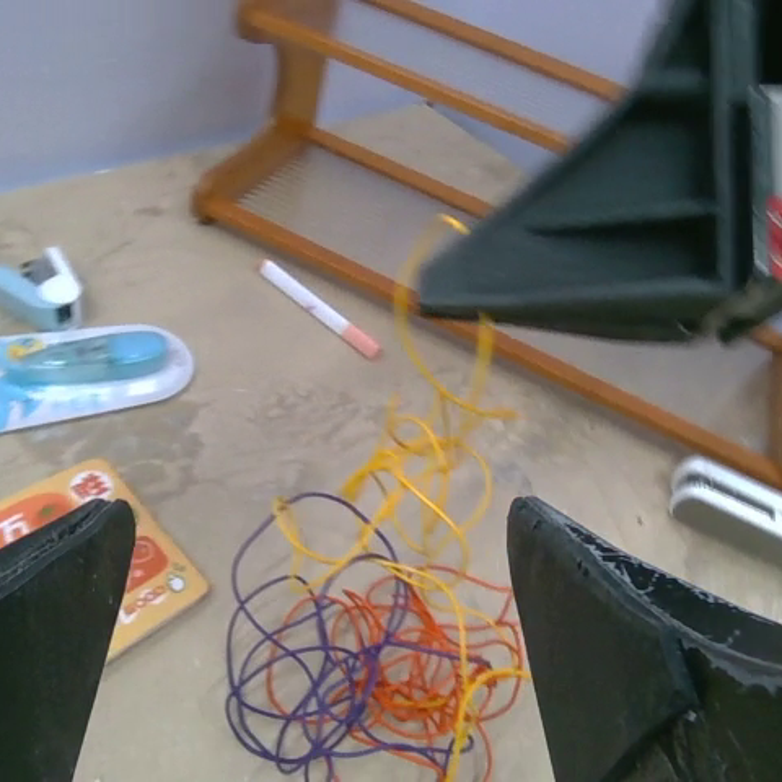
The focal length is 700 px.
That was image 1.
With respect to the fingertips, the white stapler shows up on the right side of the frame.
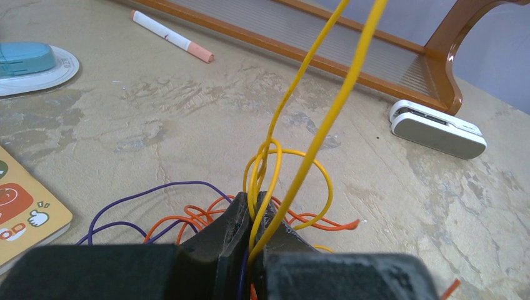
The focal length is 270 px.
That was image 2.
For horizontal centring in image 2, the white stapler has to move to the left.
